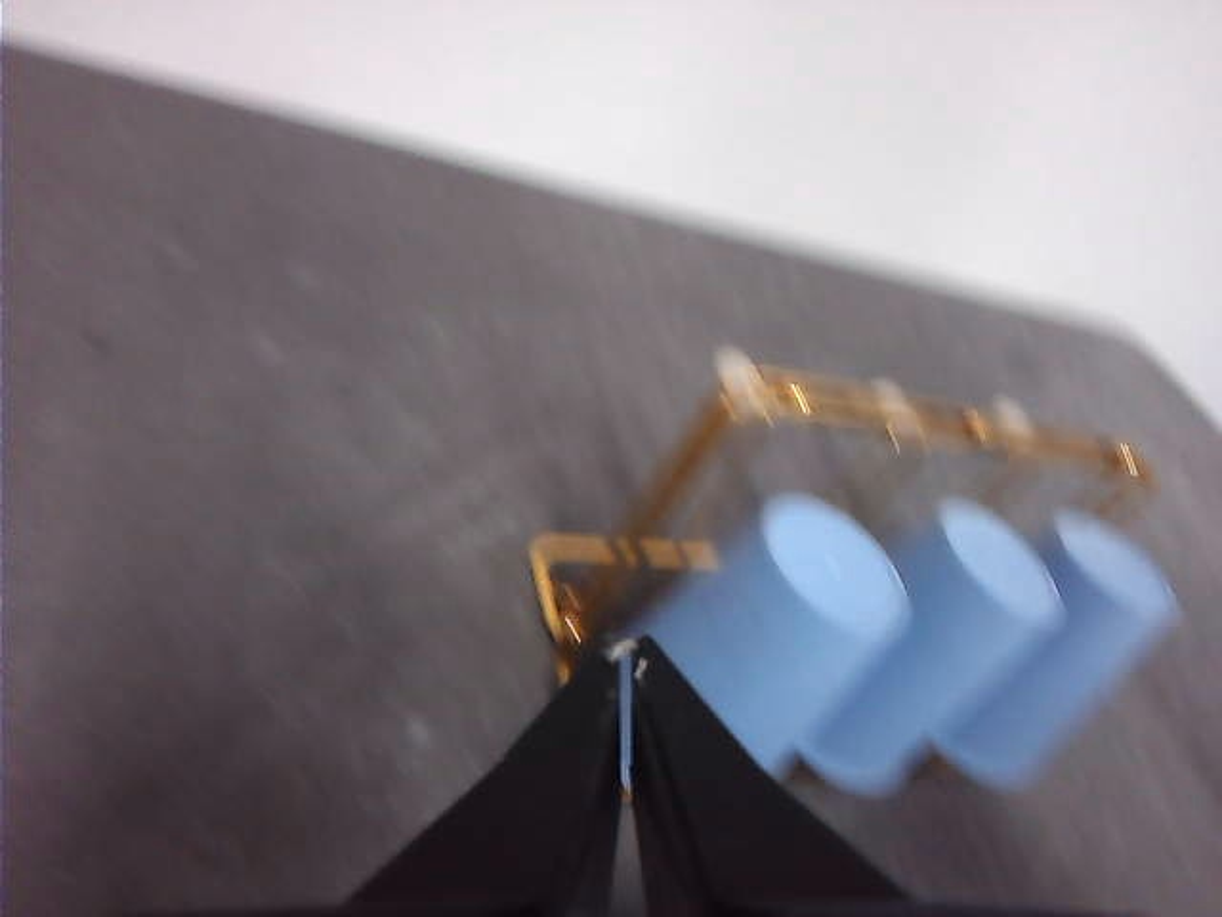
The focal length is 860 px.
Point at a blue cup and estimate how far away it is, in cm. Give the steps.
Pixel: (1117, 597)
Edge pixels: (997, 785), (1128, 541)
Size in pixels = sqrt((1128 - 997)**2 + (785 - 541)**2) = 277 px
Physical size ~ 12.5 cm
Depth = focal length * physical size / size in pixels = 860 * 12.5 / 277 = 38.8 cm
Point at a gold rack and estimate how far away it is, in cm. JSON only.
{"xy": [770, 396], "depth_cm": 30.8}
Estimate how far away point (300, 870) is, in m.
0.301
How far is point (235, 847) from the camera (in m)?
0.297
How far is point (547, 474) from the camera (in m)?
0.481
